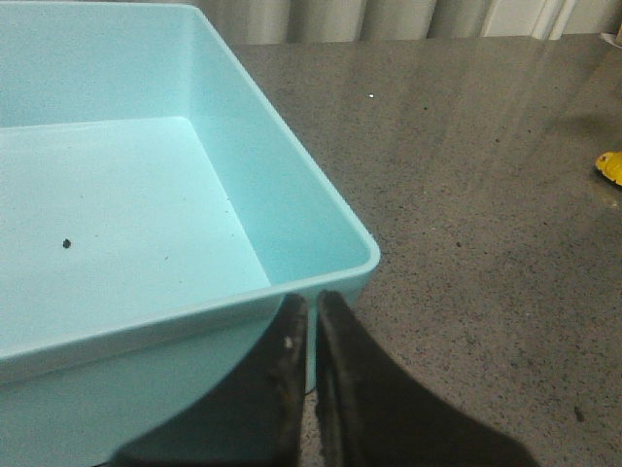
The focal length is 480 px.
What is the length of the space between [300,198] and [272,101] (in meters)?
0.281

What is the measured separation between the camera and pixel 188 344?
0.558ft

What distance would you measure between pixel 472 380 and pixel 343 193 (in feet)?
0.580

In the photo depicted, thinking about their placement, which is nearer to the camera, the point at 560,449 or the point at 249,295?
the point at 249,295

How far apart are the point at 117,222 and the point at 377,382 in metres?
0.284

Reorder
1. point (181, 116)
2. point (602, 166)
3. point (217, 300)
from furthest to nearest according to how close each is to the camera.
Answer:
point (602, 166), point (181, 116), point (217, 300)

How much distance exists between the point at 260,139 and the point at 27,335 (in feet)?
0.525

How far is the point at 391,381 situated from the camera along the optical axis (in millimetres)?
73

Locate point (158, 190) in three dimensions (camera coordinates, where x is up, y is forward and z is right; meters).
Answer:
(0.017, 0.350, -0.111)

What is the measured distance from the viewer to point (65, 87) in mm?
377

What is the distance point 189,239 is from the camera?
31.6 centimetres

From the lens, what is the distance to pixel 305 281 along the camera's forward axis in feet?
0.584

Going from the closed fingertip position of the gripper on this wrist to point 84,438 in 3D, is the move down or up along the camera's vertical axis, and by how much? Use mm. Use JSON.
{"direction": "down", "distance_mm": 52}

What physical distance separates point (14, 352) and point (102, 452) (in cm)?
8.3

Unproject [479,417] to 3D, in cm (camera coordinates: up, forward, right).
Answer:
(-11.0, 26.1, 9.1)

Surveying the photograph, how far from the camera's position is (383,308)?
30.7 cm

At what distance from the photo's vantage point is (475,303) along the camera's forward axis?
1.072 ft

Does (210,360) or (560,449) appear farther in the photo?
(560,449)

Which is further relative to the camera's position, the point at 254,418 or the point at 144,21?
the point at 144,21

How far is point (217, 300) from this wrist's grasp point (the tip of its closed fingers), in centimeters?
5.8

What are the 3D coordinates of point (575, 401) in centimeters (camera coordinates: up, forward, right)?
(-10.8, 28.0, 15.3)

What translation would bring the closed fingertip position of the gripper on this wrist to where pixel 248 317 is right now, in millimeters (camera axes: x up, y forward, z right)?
(-5, 58, -23)

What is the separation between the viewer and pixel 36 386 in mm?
151

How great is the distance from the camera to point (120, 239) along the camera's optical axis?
0.308 meters

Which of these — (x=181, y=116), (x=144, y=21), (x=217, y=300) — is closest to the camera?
(x=217, y=300)

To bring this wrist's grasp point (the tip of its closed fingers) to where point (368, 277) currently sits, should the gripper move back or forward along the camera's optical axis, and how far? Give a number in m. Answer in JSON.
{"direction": "forward", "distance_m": 0.075}

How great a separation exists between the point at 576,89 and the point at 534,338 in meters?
0.507
